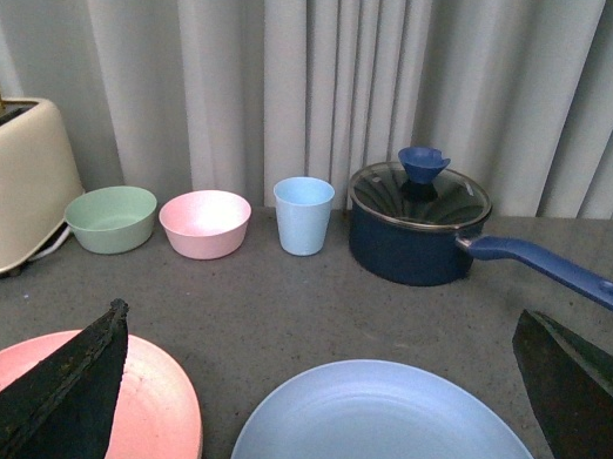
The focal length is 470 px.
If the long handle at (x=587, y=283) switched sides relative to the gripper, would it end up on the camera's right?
No.
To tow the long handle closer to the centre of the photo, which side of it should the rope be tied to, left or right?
Left.
